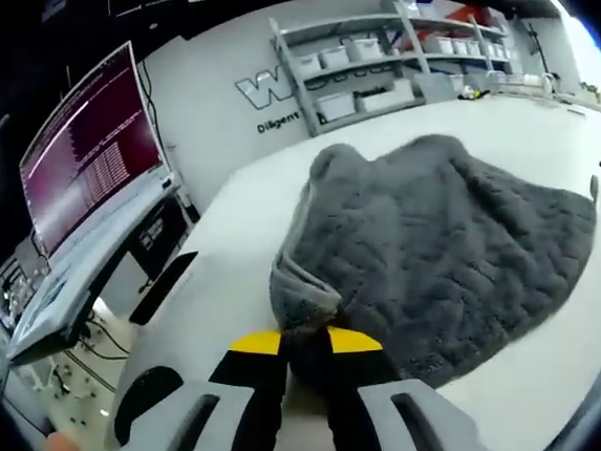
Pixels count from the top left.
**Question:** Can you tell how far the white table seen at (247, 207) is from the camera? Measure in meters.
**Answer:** 0.454 meters

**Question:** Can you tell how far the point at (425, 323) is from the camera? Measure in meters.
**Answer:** 0.100 meters

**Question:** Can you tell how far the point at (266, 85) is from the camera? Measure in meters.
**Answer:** 2.279 meters

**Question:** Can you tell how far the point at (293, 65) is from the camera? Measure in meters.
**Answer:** 1.688 meters

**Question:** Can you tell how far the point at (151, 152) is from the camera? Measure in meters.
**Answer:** 0.224 meters

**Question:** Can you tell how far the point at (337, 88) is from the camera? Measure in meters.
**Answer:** 2.380 meters

